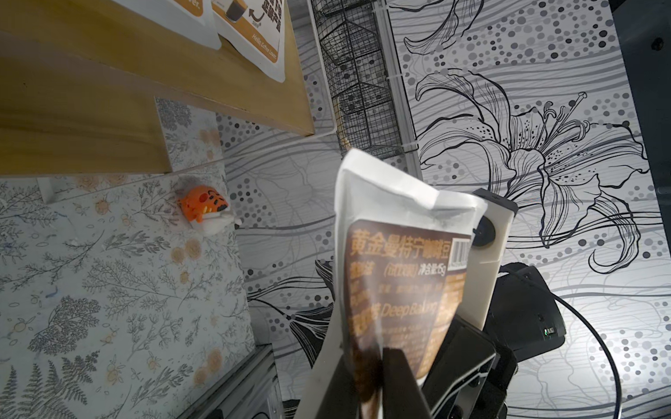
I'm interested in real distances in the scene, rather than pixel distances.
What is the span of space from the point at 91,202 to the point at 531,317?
54.4cm

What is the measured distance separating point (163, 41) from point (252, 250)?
28.46 inches

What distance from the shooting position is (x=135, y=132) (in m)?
0.33

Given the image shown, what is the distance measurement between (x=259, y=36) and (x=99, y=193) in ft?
1.30

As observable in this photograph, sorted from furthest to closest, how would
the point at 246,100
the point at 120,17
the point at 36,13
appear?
the point at 246,100 > the point at 120,17 > the point at 36,13

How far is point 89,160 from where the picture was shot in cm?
28.0

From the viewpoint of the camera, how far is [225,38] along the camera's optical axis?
17.2cm

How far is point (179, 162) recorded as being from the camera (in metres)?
0.61

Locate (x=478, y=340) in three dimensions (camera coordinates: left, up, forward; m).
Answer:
(-0.085, -0.072, 0.171)

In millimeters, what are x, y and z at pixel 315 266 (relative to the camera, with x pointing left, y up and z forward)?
(46, -136, 778)

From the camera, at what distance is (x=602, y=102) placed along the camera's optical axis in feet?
1.90

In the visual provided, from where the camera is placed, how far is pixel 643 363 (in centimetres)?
57.4

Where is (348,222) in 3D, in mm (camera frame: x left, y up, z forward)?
(-3, -3, 72)

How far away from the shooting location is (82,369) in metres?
0.41

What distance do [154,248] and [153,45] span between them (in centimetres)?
48.0

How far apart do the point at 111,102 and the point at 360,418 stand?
0.35 metres

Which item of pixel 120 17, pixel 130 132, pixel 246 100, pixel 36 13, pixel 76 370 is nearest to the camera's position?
pixel 36 13

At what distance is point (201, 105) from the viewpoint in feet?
0.52

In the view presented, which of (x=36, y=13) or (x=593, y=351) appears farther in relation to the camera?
(x=593, y=351)

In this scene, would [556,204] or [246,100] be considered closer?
[246,100]

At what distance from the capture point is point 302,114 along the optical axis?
29.0cm

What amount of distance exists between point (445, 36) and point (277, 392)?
3.057 ft

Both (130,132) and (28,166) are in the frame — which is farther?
(130,132)
